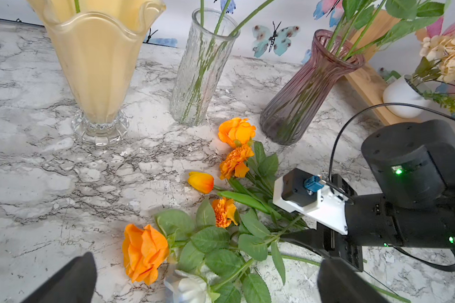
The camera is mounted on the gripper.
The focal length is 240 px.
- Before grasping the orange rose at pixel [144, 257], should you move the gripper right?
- no
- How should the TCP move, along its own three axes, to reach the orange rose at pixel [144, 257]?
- 7.4 centimetres to the left, 16.9 centimetres down, 13.3 centimetres forward
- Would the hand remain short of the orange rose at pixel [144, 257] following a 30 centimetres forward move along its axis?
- no
